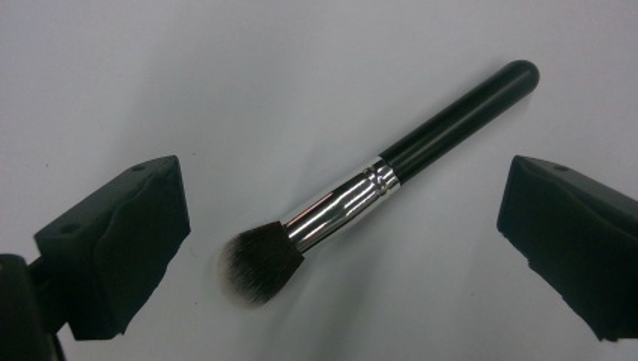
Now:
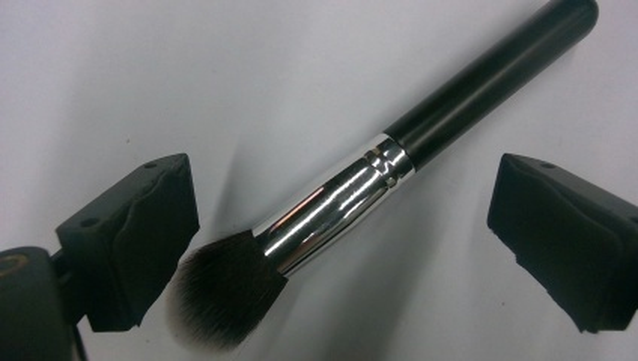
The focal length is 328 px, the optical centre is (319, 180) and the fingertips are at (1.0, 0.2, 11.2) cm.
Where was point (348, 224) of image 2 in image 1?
[349, 220]
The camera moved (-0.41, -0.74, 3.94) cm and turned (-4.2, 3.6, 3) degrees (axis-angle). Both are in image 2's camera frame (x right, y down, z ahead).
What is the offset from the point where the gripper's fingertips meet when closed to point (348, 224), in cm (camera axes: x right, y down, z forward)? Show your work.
Same point in image 1: (349, 220)
Lens distortion: small
Corrected for the turn = (349, 220) rotated by (4.2, -3.6, -3) degrees = (330, 195)
Parallax in y = 195 − 224 = -29 px
Pixels from centre = 195 − 180 = 15 px
Depth = (focal length × move down − pixels from centre × move ahead) ÷ parallax = (328 × (-0.74) − 15 × 3.94) ÷ (-29) = (-242.72 − 59.1) ÷ (-29) = -301.82 ÷ (-29) = 10.4 cm
Right of the camera = (x − centre x) × depth ÷ focal length = (348 − 319) × 10.4 ÷ 328 = 0.9 cm
Down from the camera = (y − centre y) × depth ÷ focal length = (224 − 180) × 10.4 ÷ 328 = 1.4 cm
From the fingertips = (right, down, depth) − fingertips = (0.9, 1.4, 10.4) − (1.0, 0.2, 11.2) = (-0.1, 1.2, -0.8) cm
Between the fingers? yes
